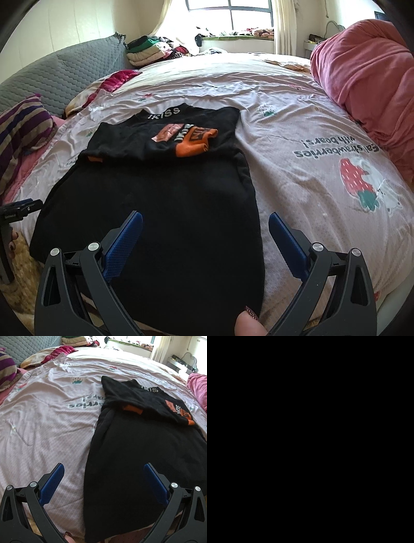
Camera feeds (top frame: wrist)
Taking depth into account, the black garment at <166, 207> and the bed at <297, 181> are 6.9 in apart.
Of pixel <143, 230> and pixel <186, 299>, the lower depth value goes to pixel <186, 299>.
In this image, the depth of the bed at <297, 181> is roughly 7.1 in.
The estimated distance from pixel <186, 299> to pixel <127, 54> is 89.7 in.
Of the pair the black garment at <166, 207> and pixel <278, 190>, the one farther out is the black garment at <166, 207>.
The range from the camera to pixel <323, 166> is 8.3 in.
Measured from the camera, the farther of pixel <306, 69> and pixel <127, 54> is pixel <127, 54>.
